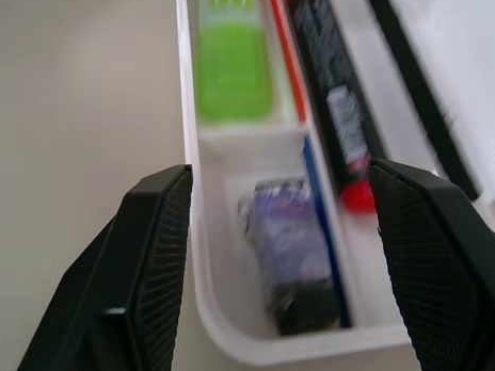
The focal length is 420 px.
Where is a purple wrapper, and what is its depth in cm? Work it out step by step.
Position in the image: (287, 249)
Edge pixels: (269, 180), (312, 331)
Span in the image = sqrt((312 - 269)^2 + (331 - 180)^2) = 157 px
True span: about 5.0 cm
Distance from the camera = focal length * true span / span in the image = 420 * 5.0 / 157 = 13.4 cm
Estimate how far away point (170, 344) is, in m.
0.076
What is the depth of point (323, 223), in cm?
13.9
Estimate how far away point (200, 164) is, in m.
0.158
